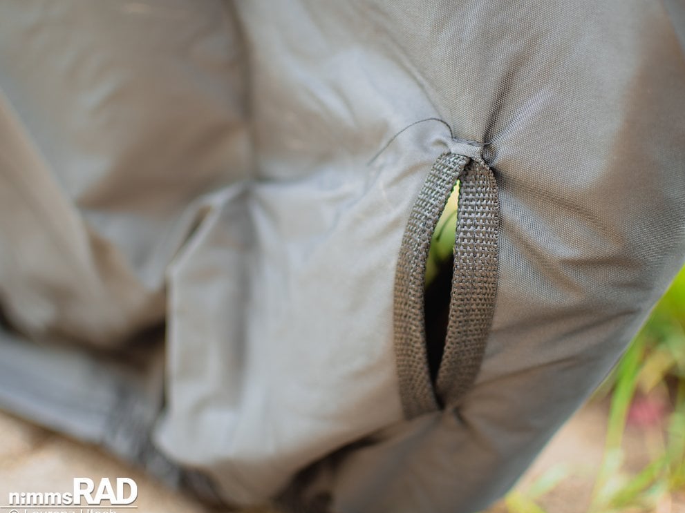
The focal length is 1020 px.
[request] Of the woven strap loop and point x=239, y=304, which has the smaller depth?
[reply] The woven strap loop.
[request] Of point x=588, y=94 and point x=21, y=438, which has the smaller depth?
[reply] Point x=588, y=94.
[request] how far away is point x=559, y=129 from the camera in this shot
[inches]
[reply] ~13.2 in.
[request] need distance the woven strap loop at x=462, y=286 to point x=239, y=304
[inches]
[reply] ~5.7 in.
